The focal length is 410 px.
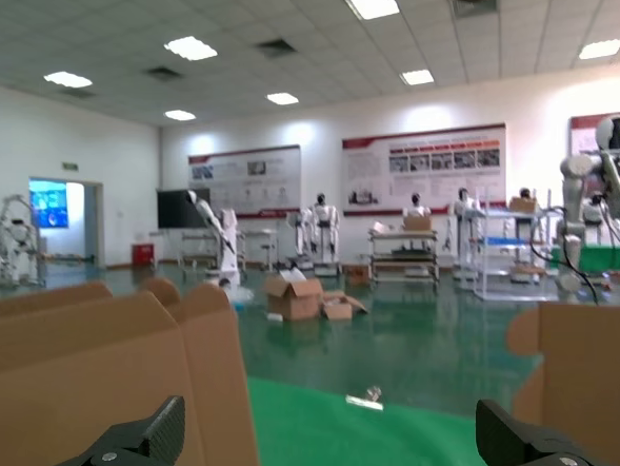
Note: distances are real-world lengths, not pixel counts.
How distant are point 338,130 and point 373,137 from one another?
1.384 feet

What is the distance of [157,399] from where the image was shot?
0.327 meters

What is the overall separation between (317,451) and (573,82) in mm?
4263

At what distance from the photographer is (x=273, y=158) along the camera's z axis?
4853 millimetres

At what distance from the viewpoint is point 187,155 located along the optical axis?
5.342 metres

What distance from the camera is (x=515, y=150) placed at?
3776 millimetres

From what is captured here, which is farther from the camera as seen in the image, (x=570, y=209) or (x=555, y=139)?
(x=555, y=139)

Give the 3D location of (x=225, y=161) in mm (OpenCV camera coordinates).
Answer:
(-1036, -875, 5122)

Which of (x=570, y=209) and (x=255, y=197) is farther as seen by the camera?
(x=255, y=197)

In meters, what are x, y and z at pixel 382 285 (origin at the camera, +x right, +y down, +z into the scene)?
(0.645, 0.463, 3.648)

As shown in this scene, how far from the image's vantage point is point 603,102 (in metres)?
3.530

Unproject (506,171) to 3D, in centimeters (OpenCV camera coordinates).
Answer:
(182.3, -57.0, 378.0)

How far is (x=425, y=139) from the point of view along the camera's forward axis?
4.126 m

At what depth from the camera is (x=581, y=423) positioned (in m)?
0.293

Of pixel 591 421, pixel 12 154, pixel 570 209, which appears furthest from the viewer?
pixel 12 154

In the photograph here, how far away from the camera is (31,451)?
0.938 feet

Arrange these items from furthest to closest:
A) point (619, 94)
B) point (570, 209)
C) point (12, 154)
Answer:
point (12, 154), point (619, 94), point (570, 209)

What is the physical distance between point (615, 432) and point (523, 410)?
5.8 centimetres

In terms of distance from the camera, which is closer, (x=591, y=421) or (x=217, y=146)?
(x=591, y=421)

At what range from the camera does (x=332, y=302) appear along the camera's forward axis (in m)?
2.853

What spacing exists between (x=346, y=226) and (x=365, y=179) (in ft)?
1.730

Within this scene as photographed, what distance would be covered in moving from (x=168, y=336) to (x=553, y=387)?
0.301 metres

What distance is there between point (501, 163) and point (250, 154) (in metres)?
2.788
